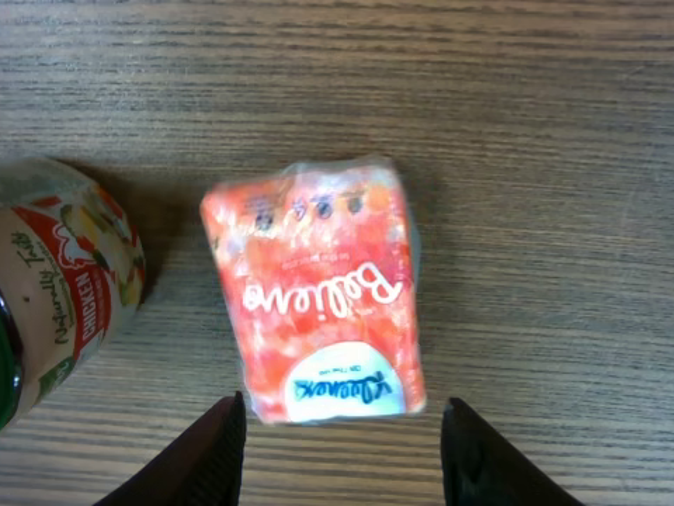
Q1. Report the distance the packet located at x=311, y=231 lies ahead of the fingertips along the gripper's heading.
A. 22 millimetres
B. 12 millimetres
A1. A

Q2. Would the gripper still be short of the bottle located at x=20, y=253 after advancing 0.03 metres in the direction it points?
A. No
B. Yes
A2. A

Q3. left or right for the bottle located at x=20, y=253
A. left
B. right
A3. A

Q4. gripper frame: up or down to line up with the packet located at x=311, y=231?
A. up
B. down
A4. A

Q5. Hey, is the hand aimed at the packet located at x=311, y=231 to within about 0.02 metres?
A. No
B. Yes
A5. A

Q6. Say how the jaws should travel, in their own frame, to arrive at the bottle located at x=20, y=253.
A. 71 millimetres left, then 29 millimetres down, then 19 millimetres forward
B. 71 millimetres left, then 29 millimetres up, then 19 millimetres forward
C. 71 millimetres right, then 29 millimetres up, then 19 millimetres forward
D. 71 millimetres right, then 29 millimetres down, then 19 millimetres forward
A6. B

